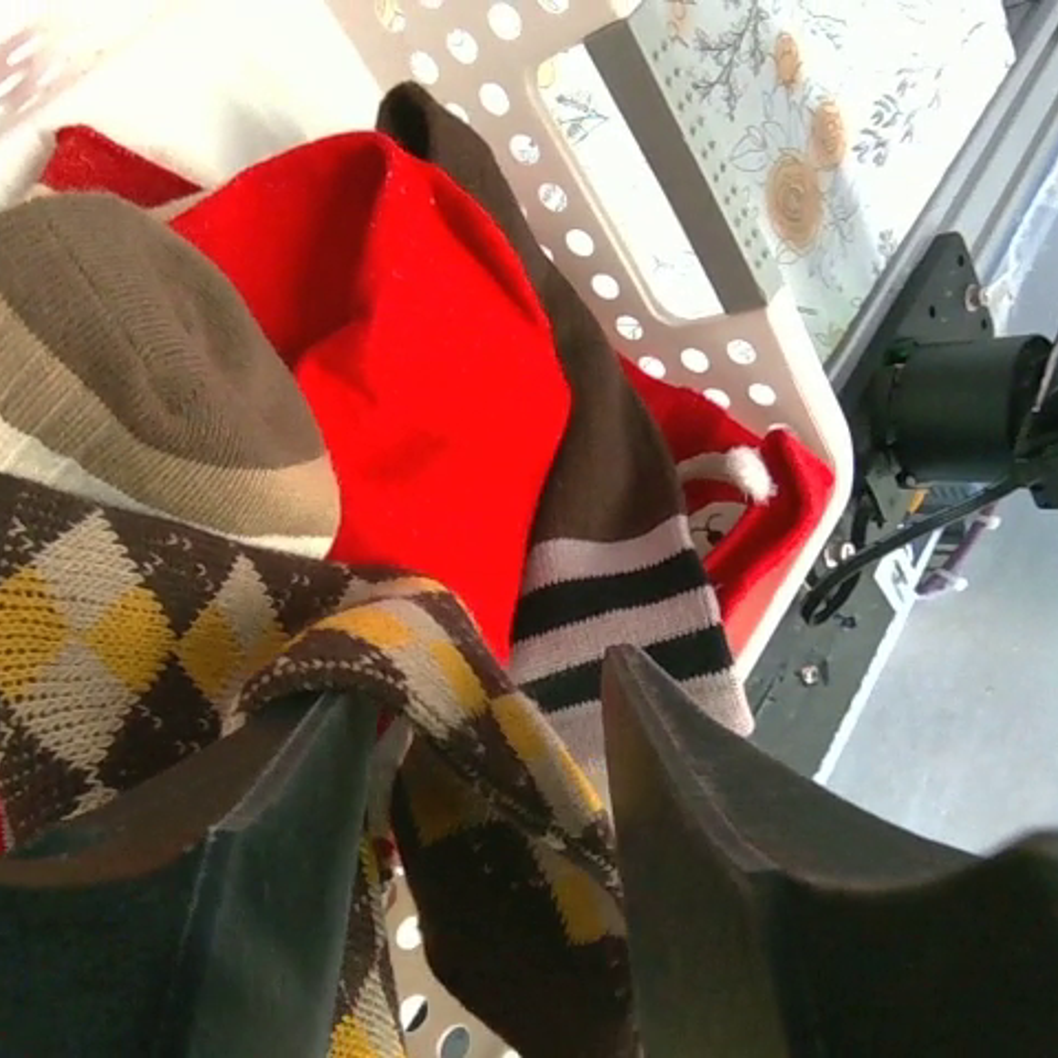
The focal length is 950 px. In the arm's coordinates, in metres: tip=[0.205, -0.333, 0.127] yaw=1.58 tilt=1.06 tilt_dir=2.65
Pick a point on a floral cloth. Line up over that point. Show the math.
Floral cloth: pixel (840, 87)
Spot straight below the gripper: (191, 610)
Gap right in the picture ≈ 0.284 m
Gap up in the picture ≈ 0.217 m
Picture right, in the arm's axes = (cos(yaw), sin(yaw)) = (cos(1.58), sin(1.58)) = (-0.009, 1.000)
Picture up, in the arm's axes = (-sin(yaw), cos(yaw)) = (-1.000, -0.009)
Move = gap right × picture right + gap up × picture up = 0.284 × (-0.009, 1.000) + 0.217 × (-1.000, -0.009) = (-0.220, 0.282) m
Goal = tip + move = (0.205, -0.333) + (-0.220, 0.282) = (-0.015, -0.051) m
Length of the move = √((-0.220)² + 0.282²) = 0.358 m
Lined up to begin with (within 0.02 m)? 0.358 ≥ 0.02, so no
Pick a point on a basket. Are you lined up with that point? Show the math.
Basket: pixel (210, 82)
Spot straight below the gripper: (191, 610)
Gap right in the picture ≈ -0.001 m
Gap up in the picture ≈ 0.130 m
Picture right, in the arm's axes = (cos(yaw), sin(yaw)) = (cos(1.58), sin(1.58)) = (-0.009, 1.000)
Picture up, in the arm's axes = (-sin(yaw), cos(yaw)) = (-1.000, -0.009)
Move = gap right × picture right + gap up × picture up = -0.001 × (-0.009, 1.000) + 0.130 × (-1.000, -0.009) = (-0.130, -0.002) m
Goal = tip + move = (0.205, -0.333) + (-0.130, -0.002) = (0.075, -0.335) m
Length of the move = √((-0.130)² + (-0.002)²) = 0.130 m
Lined up (within 0.02 m)? 0.130 ≥ 0.02, so no
